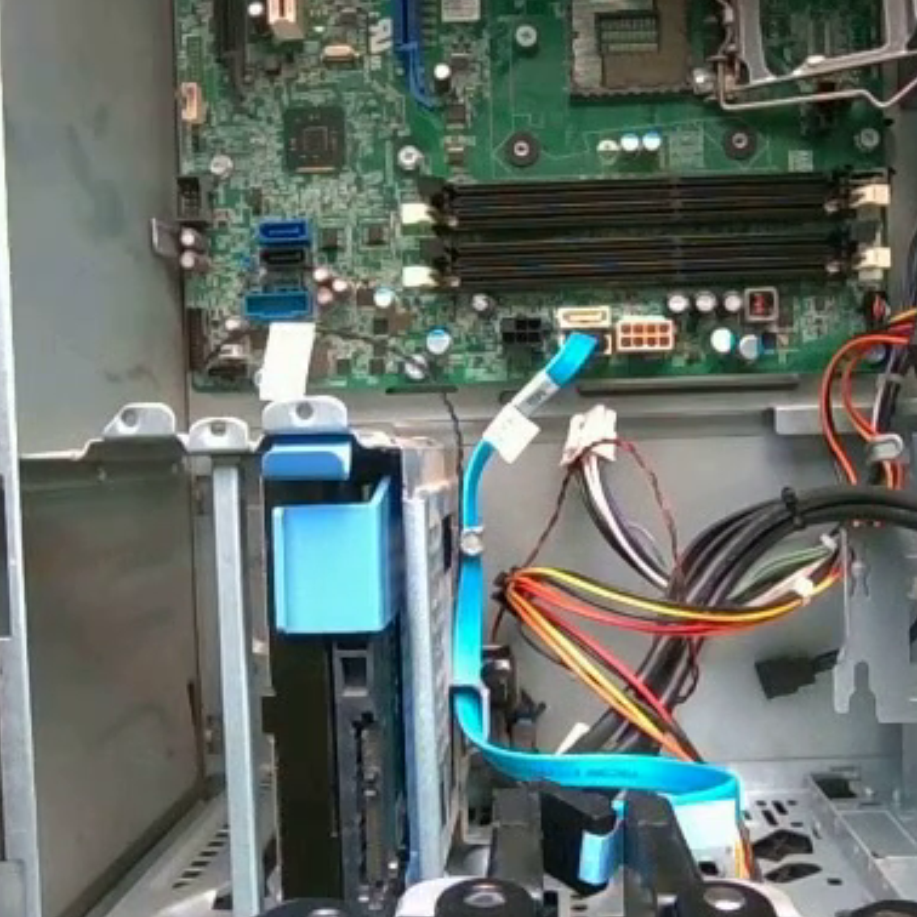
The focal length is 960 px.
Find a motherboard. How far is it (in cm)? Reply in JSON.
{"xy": [476, 141], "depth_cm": 33.3}
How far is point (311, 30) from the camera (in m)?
0.334
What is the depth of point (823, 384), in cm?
31.7
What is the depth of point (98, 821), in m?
0.254
